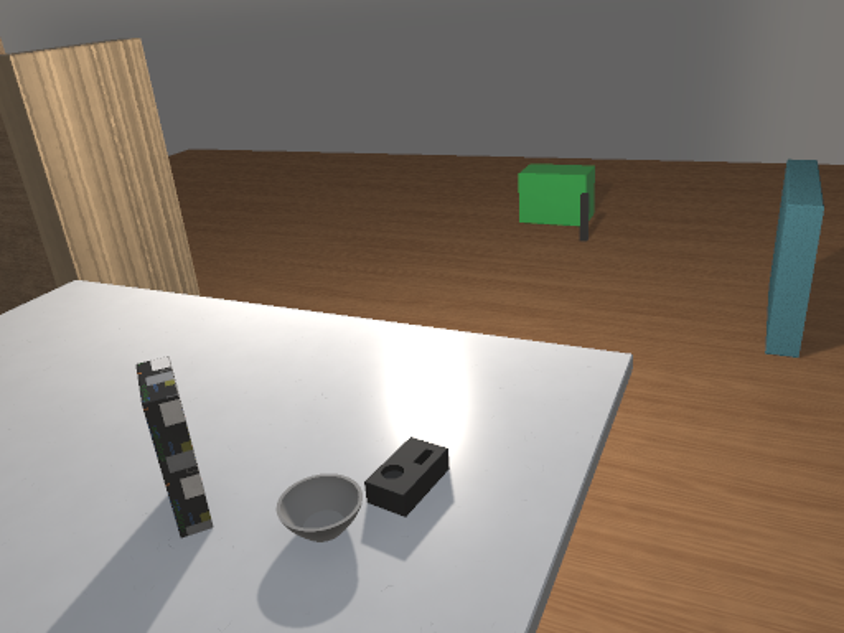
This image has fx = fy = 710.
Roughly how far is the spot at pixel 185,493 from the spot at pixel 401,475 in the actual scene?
22 centimeters.
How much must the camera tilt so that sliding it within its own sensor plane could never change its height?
65°.
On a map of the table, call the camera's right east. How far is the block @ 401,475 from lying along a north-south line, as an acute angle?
34°.
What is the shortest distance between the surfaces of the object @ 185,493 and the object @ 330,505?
8 centimeters.
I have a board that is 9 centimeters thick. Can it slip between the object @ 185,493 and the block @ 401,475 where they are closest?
Yes.
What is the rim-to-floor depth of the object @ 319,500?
3 centimeters.
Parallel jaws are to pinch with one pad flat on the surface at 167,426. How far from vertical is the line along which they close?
90°.
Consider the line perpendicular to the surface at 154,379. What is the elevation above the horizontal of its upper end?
90°.
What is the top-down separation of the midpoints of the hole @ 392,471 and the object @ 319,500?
9 centimeters.
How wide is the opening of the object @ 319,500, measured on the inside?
8 centimeters.
